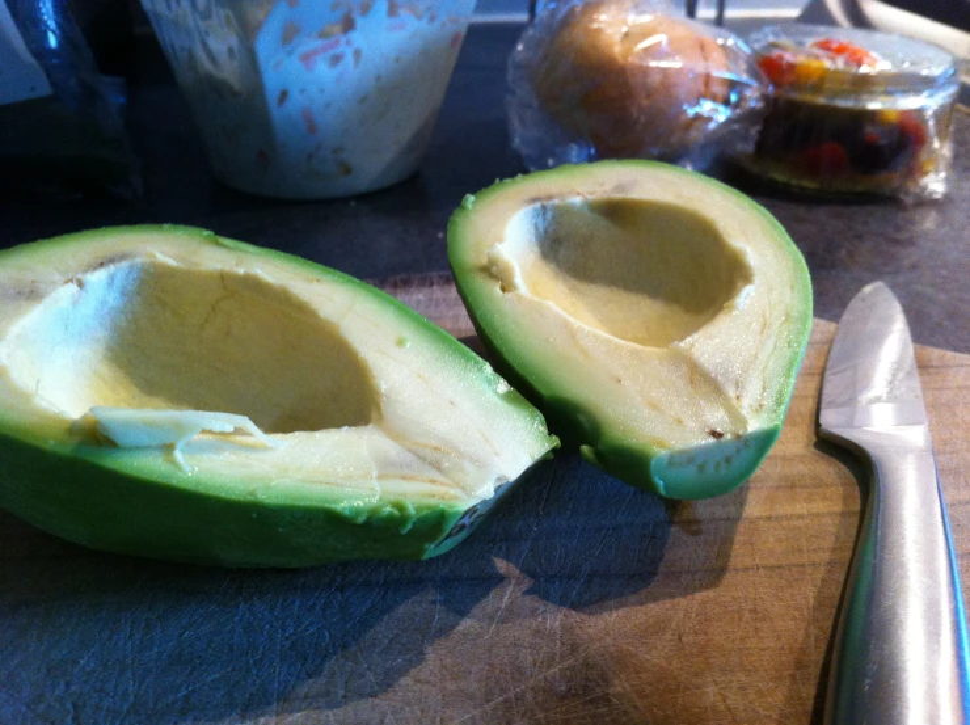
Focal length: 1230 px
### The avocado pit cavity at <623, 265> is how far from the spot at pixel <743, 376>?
6.4 centimeters

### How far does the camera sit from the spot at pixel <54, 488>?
23.0 centimeters

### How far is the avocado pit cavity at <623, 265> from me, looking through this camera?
30.8 centimeters

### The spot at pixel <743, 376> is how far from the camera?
25.3 centimeters

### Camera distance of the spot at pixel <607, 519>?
26.1 centimeters

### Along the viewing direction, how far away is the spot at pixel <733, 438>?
24.4 centimeters

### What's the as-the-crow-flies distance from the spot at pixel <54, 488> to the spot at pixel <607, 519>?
11.1 centimeters

